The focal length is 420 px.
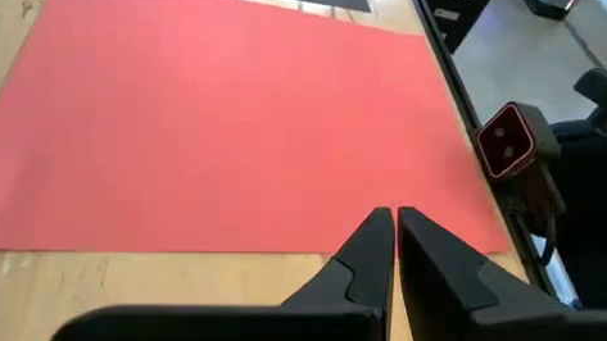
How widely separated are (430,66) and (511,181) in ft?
0.47

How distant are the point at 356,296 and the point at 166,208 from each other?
0.19 m

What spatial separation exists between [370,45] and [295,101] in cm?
11.5

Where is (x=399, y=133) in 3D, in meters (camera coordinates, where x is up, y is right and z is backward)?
(0.028, 0.075, -0.315)

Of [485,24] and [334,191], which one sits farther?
[485,24]

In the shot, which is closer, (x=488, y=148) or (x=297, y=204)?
(x=297, y=204)

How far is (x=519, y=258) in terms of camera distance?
272 mm

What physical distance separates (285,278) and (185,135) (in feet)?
0.36

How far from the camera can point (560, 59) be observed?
6.770 ft

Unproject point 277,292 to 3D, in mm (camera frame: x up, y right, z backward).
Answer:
(-64, -13, -221)

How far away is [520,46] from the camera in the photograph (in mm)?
2021

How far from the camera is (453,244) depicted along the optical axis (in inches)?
3.12

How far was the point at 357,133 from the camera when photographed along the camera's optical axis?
0.997 feet

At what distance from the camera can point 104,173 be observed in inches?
9.32

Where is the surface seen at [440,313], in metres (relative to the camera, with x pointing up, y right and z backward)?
(-0.023, 0.022, -0.066)

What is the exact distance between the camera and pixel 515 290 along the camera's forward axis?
6.1 centimetres

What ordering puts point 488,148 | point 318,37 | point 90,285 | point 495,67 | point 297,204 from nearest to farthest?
point 90,285
point 297,204
point 488,148
point 318,37
point 495,67

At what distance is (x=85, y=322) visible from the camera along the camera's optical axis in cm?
3.9

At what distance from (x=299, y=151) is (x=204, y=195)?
0.07 m

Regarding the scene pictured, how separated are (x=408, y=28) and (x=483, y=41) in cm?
178.3

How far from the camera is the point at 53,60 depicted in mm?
273

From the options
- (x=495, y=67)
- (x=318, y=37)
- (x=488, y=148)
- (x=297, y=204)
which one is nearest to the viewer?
(x=297, y=204)

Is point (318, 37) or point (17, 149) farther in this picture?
point (318, 37)
